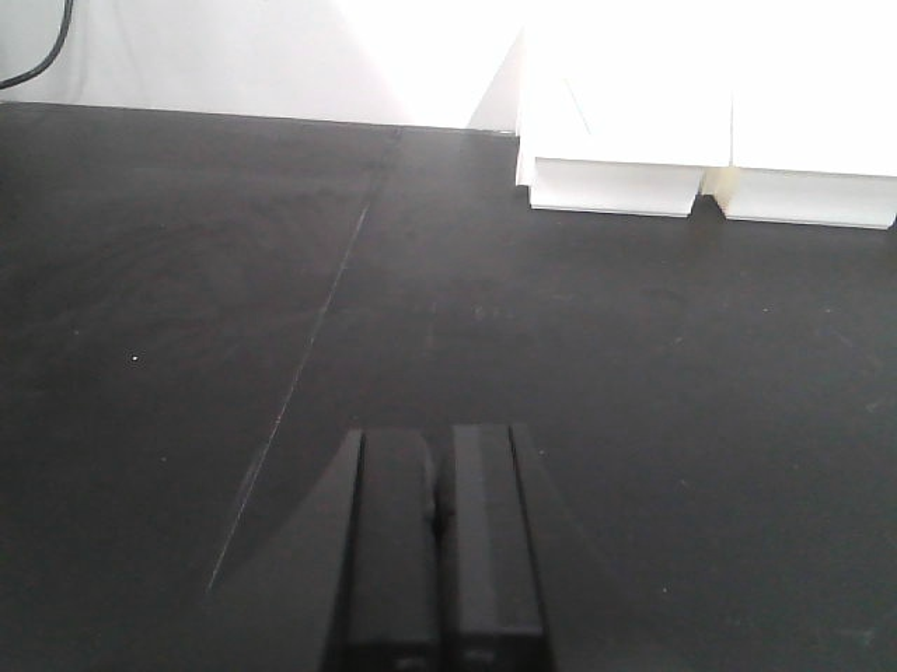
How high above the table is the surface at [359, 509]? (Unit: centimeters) 16.7 cm
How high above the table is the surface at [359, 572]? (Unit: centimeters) 16.9 cm
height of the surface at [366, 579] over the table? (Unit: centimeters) 17.0 cm
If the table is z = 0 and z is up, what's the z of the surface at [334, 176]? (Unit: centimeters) 0.0 cm
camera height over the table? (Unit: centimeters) 24.0 cm
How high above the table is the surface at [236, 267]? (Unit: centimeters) 0.0 cm
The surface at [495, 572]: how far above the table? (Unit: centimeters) 17.2 cm
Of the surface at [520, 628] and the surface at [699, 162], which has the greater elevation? the surface at [520, 628]
